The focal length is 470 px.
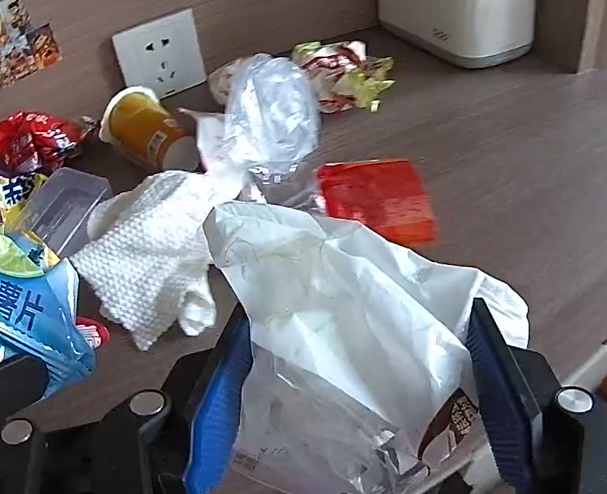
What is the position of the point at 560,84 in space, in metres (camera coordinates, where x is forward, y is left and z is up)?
(0.384, -0.251, 0.157)

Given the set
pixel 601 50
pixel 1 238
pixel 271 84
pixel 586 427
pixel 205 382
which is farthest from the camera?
pixel 601 50

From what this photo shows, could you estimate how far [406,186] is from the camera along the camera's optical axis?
246 millimetres

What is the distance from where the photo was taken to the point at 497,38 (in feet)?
1.279

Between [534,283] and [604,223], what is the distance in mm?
78

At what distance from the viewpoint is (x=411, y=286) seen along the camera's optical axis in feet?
0.362

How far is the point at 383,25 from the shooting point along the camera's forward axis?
1.649 feet

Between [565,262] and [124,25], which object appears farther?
[124,25]

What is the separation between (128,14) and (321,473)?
44.6 cm

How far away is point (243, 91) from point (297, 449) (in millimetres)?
257

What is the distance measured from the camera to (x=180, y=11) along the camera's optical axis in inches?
16.12

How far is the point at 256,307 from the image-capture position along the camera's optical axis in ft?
0.341

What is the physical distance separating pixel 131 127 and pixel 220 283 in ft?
0.539

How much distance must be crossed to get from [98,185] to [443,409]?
294 millimetres

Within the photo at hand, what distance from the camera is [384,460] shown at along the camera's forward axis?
87mm

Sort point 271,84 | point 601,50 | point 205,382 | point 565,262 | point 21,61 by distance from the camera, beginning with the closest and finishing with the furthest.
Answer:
point 205,382, point 565,262, point 271,84, point 21,61, point 601,50

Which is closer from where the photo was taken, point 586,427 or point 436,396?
point 586,427

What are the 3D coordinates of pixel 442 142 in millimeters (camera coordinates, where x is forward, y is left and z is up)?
(342, -108, 81)

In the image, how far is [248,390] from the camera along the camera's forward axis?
10.2 centimetres

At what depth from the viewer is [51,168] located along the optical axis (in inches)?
14.64

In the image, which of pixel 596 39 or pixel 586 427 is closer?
pixel 586 427

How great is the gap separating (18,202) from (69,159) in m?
0.091

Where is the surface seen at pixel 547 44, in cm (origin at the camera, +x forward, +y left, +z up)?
(41.1, -25.9, 21.4)
